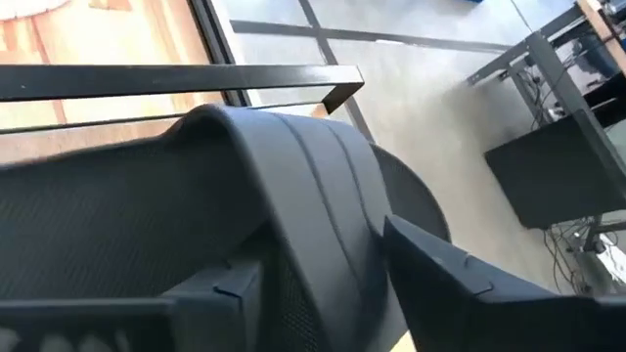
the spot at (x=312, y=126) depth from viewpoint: 10.3cm
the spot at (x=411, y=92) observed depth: 211.9cm
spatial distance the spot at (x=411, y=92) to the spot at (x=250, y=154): 221.3cm
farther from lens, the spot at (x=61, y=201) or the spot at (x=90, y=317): the spot at (x=61, y=201)
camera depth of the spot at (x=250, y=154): 8.3cm
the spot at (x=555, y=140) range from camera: 190.8cm
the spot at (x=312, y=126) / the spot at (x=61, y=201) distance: 8.2cm
